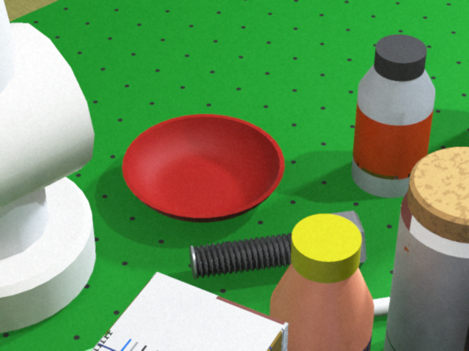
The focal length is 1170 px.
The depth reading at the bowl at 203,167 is 74.9 cm.
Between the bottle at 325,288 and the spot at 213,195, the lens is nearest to the bottle at 325,288.
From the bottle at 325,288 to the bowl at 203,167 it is 25.7 cm.
